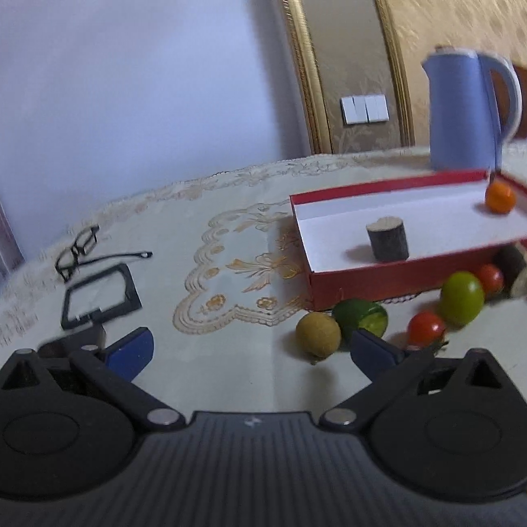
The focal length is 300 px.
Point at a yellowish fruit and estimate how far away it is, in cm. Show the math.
Location: (318, 333)
Edges: (301, 347), (335, 321)
Size in the image = √((335 - 301)² + (347 - 321)²) = 43 px
Actual size ≈ 2.6 cm
Distance from the camera = focal length · actual size / size in the image = 300 · 2.6 / 43 = 18.1 cm
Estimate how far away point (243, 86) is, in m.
0.89
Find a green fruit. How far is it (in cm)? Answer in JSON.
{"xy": [462, 293], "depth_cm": 16.1}
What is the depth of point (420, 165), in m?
0.52
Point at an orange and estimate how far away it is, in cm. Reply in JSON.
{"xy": [500, 196], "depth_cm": 26.8}
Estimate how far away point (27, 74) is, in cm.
72.2
